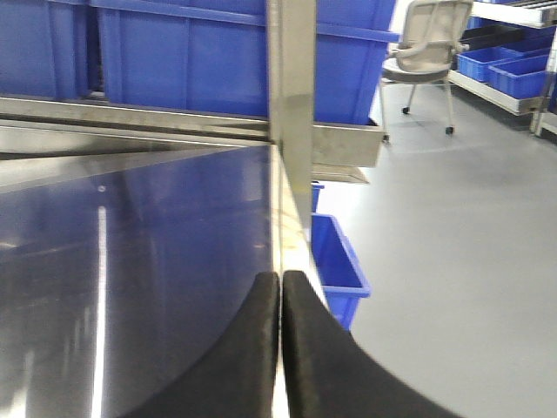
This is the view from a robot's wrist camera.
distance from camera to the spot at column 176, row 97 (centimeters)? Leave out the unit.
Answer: 69.9
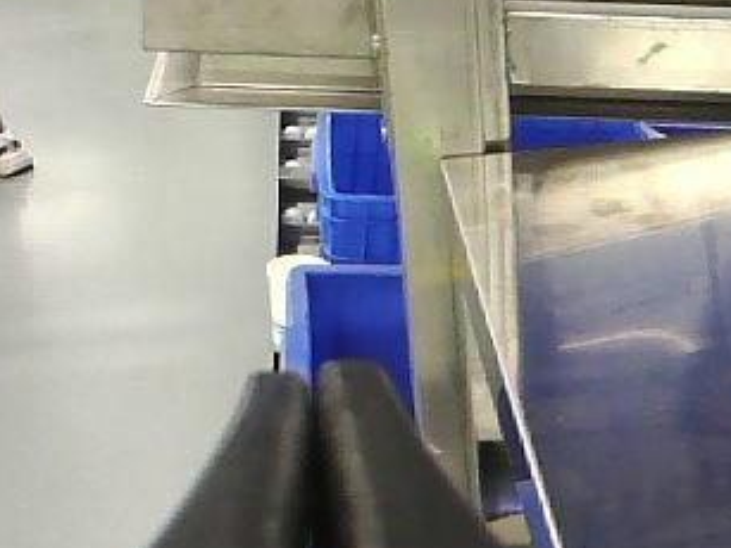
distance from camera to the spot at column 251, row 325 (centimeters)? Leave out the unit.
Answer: 200.3
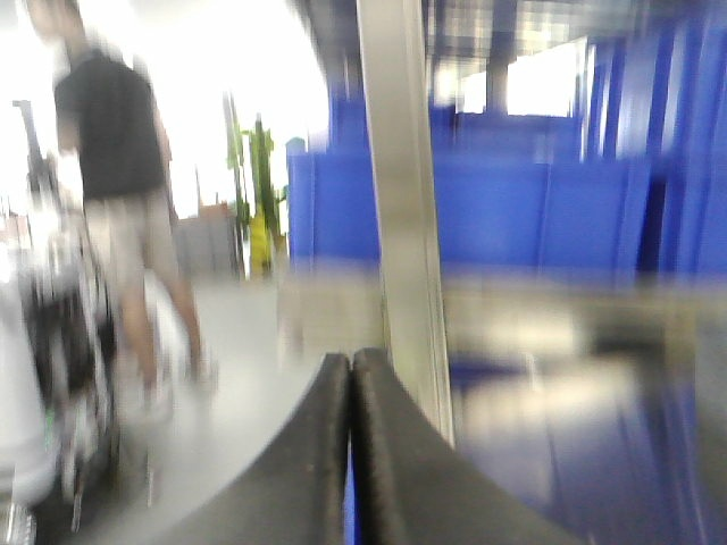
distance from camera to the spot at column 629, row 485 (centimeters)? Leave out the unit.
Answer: 43.8
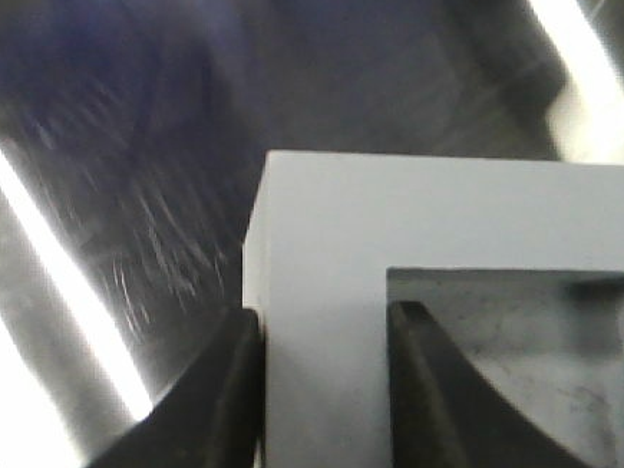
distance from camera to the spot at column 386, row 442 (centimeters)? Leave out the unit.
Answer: 12.2
